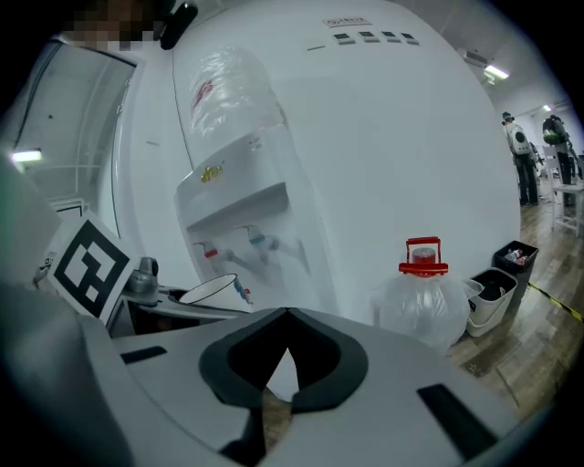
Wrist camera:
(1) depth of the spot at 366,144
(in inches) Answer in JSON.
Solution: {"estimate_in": 14.7}
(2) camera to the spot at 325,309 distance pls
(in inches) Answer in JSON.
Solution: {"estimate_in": 9.1}
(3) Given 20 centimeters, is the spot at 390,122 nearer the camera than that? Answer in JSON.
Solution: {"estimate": false}
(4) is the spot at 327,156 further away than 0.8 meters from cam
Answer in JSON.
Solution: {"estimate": false}
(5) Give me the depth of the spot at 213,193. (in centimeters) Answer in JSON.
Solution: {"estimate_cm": 22.4}
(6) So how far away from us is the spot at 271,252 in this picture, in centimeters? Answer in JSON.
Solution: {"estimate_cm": 24.8}
